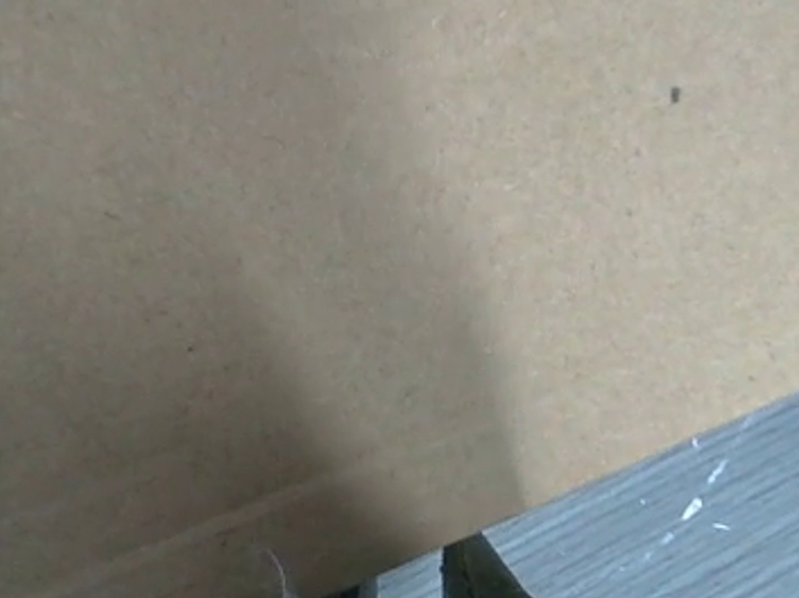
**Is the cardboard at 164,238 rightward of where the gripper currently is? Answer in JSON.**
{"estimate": false}

